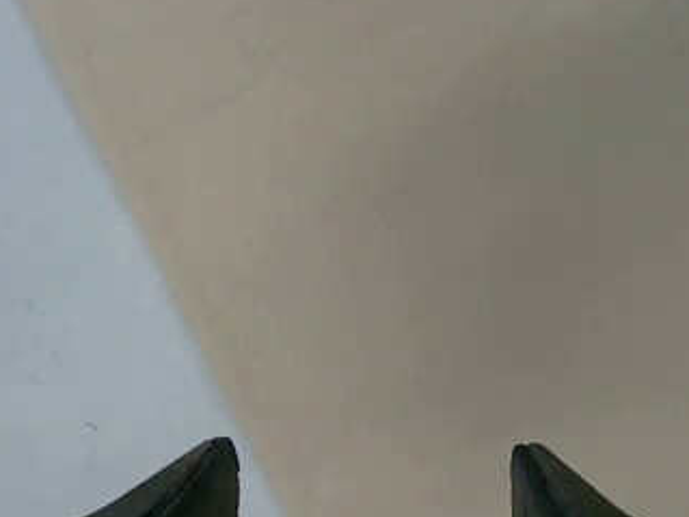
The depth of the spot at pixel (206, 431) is 334 millimeters.
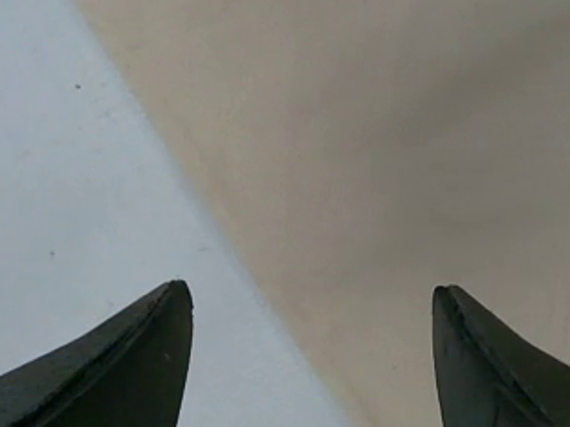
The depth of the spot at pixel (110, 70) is 285 millimeters.
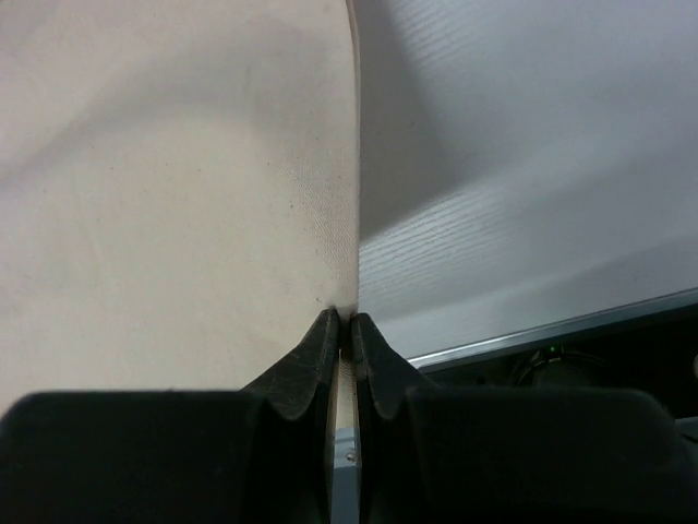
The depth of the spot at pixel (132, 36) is 266 millimeters.
